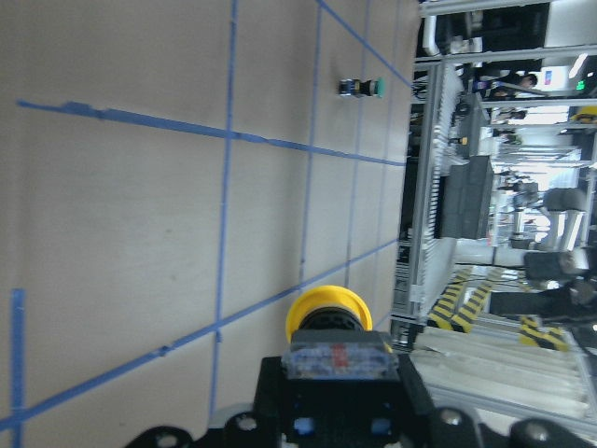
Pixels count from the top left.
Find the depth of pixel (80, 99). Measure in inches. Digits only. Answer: 14.6
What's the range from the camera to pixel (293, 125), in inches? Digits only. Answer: 30.4
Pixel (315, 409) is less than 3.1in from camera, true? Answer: No
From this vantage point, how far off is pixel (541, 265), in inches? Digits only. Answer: 16.3
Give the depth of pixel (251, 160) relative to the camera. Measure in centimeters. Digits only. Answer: 65.2
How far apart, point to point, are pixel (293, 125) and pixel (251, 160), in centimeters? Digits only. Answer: 15.6
